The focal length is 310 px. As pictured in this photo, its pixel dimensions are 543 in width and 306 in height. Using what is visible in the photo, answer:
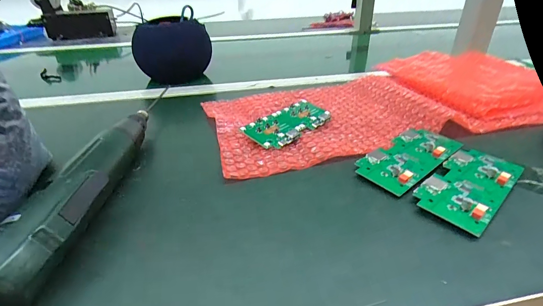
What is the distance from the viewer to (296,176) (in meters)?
0.297

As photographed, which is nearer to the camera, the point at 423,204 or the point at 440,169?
the point at 423,204

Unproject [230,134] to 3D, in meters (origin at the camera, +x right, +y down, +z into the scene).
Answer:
(-0.047, -0.022, 0.357)

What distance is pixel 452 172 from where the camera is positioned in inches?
10.94

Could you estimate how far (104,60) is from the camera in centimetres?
110.4

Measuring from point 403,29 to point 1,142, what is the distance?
101.3cm

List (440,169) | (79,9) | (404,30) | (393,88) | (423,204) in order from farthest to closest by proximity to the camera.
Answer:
1. (79,9)
2. (404,30)
3. (393,88)
4. (440,169)
5. (423,204)

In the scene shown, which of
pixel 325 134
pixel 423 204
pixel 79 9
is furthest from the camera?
pixel 79 9

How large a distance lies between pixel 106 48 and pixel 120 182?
0.916 meters

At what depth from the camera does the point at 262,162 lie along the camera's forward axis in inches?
12.09

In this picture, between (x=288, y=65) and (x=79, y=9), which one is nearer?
(x=288, y=65)

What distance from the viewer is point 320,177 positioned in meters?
0.300

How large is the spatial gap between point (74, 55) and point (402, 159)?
46.68 inches

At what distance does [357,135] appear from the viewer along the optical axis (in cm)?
34.6

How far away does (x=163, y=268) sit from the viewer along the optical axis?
0.298 metres

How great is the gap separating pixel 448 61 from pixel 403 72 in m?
0.094

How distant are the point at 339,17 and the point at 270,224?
971 mm

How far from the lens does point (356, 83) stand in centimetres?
48.8

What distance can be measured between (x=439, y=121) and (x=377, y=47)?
0.672 m

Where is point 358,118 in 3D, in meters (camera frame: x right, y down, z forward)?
(0.109, -0.043, 0.386)

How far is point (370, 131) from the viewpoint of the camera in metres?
0.358

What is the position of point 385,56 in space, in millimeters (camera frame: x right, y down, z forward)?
(348, -296, 948)

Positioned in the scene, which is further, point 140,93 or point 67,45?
point 67,45
